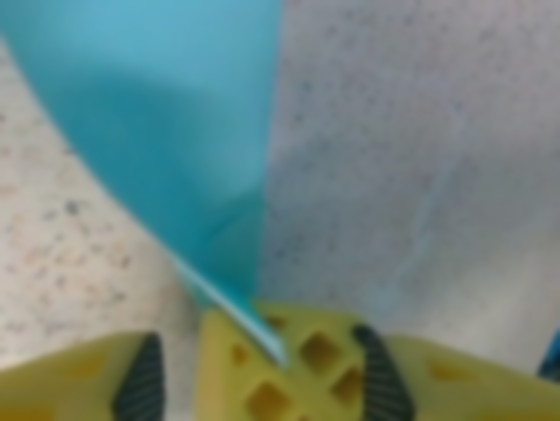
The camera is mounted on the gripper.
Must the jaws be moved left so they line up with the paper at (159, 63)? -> yes
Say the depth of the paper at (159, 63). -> 167 mm
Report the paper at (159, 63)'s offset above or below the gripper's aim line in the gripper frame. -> up by 8 mm
